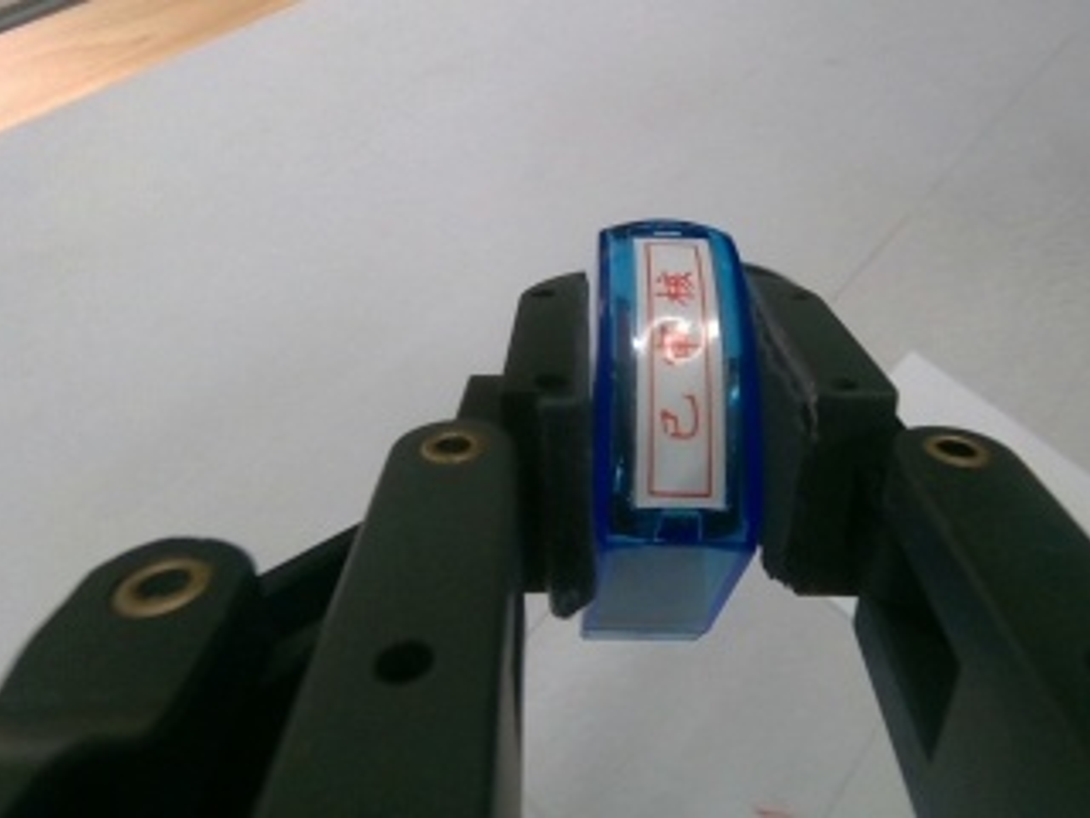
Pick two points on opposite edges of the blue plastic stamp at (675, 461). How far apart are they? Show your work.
Actual size ~ 6.7 cm
Endpoints: (670, 635), (684, 222)
Apparent size = sqrt((684 - 670)**2 + (635 - 222)**2) = 413 px
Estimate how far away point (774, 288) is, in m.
0.112
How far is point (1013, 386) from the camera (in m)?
0.277
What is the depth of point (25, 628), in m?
0.197
